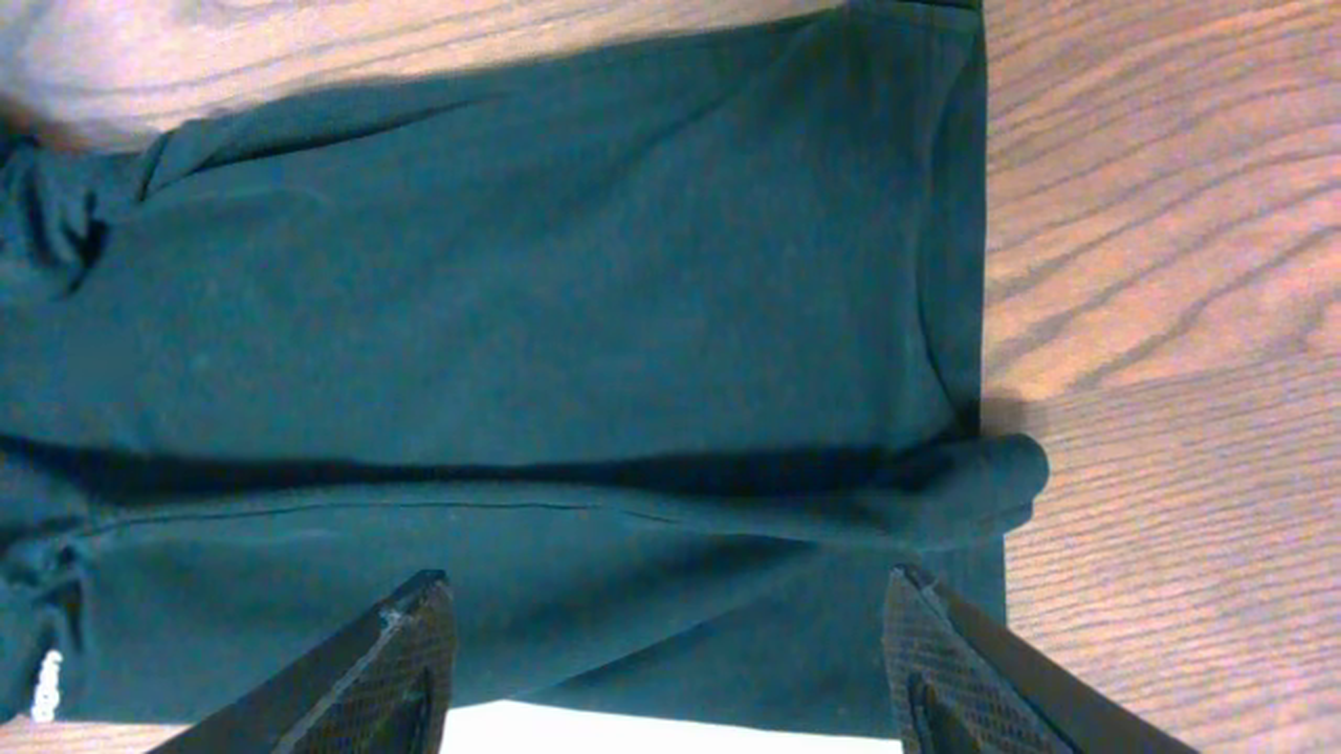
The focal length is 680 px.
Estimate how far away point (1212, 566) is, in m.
0.245
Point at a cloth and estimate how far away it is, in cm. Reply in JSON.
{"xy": [524, 273], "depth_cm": 28.6}
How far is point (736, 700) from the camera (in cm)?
27.5
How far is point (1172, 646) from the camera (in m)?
0.248
